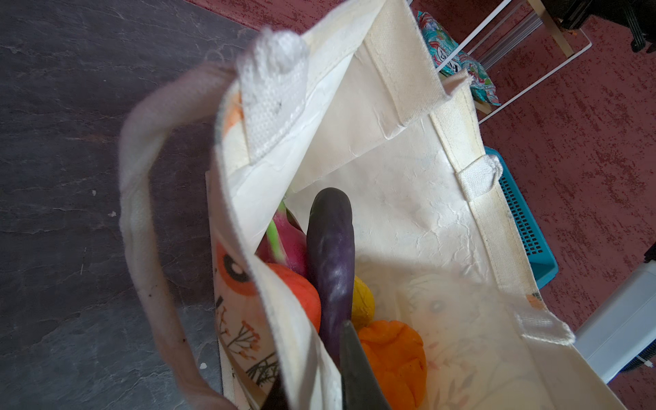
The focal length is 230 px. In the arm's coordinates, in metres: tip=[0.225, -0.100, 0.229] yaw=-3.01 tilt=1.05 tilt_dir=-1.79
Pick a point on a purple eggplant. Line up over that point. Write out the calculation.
Purple eggplant: pixel (331, 255)
Spot straight below the gripper: (222, 337)
Offset right in the image ≈ 0.063 m
Offset up in the image ≈ 0.063 m
Image right, in the arm's axes = (cos(yaw), sin(yaw)) = (cos(-3.01), sin(-3.01)) = (-0.991, -0.131)
Image up, in the arm's axes = (-sin(yaw), cos(yaw)) = (0.131, -0.991)
Move = offset right · image right + offset up · image up = 0.063 · (-0.991, -0.131) + 0.063 · (0.131, -0.991) = (-0.054, -0.071) m
Target = tip + move = (0.225, -0.100) + (-0.054, -0.071) = (0.171, -0.171) m
Length of the move = √((-0.054)² + (-0.071)²) = 0.089 m
Lined up to begin with (within 0.02 m)? 0.089 ≥ 0.02, so no
